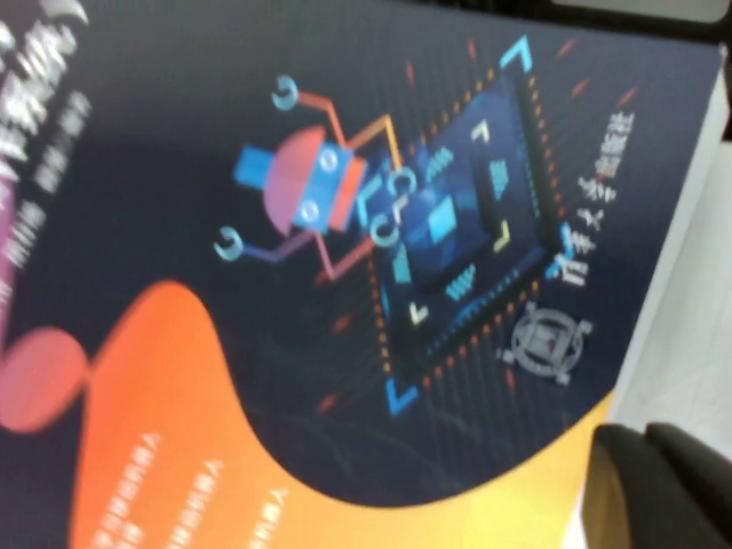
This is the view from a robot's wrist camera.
Where along the depth axis is pixel [679, 459], counting from the camera? [cm] 10.1
Along the viewing direction, how far away is pixel [644, 486]? [cm] 9.4
How far are pixel [636, 477] and pixel [663, 435] from each other? [cm] 1.6
How far does the camera sit from pixel [697, 501]? [cm] 9.1
Let me know the depth of pixel [636, 477]. [cm] 9.7
Estimate how far from the lens pixel [634, 516] is. [cm] 9.0
